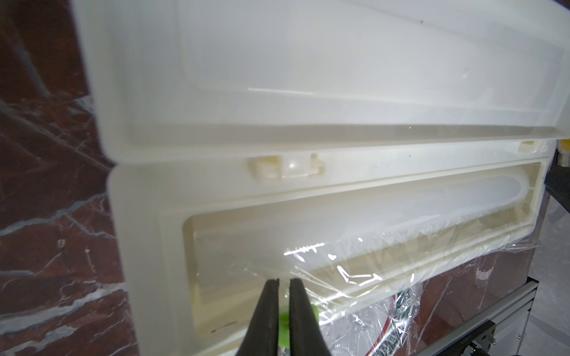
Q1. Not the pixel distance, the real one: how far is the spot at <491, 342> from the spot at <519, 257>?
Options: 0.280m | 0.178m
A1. 0.178m

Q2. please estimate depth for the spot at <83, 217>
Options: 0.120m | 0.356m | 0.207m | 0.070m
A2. 0.120m

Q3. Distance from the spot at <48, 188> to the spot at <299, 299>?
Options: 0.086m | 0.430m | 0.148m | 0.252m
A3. 0.148m

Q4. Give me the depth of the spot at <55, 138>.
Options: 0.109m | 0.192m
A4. 0.109m

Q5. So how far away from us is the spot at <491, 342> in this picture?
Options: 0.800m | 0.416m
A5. 0.416m

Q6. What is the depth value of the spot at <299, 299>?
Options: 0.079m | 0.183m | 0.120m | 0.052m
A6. 0.079m

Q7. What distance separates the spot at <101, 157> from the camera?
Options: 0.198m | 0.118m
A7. 0.118m

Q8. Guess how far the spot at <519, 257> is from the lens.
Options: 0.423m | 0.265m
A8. 0.423m

